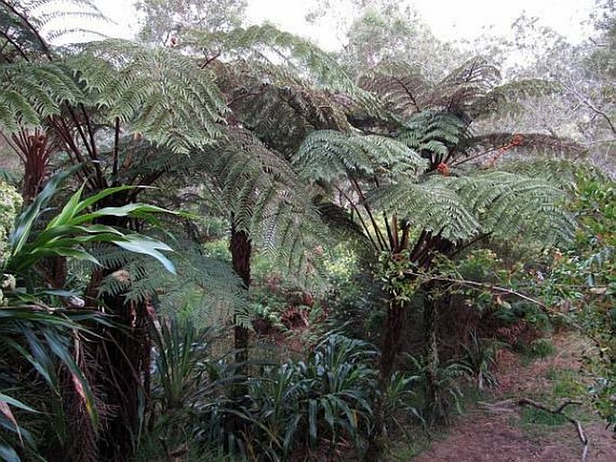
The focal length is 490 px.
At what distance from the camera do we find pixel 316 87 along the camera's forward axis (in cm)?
257

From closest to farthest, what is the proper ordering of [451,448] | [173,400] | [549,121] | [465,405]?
[173,400] → [451,448] → [465,405] → [549,121]

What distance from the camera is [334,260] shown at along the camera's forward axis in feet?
6.28

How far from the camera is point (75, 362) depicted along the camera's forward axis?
1.43m

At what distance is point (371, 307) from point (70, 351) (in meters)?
3.39

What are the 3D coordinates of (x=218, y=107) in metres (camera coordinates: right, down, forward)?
(-0.33, -0.45, 1.80)

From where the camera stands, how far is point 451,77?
10.0 ft

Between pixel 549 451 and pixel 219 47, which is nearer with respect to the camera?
pixel 219 47

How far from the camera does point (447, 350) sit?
4.32 metres

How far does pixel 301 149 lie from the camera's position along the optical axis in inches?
88.5

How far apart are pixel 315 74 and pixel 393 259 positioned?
0.91 m

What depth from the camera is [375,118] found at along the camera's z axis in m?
3.01

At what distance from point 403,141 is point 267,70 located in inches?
35.7

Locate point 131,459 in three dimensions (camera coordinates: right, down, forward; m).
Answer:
(-0.80, 1.04, 2.22)

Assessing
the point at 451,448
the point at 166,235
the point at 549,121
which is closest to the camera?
the point at 166,235

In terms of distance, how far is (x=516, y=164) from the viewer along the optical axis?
2.75 meters

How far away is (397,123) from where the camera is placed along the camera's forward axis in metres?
3.02

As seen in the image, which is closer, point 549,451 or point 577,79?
point 549,451

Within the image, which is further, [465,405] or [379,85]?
[465,405]

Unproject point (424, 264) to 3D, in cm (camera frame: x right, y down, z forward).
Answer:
(66, 19, 279)

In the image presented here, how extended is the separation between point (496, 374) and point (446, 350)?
0.52m

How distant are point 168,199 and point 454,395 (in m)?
2.52

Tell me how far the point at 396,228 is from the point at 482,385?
211 cm
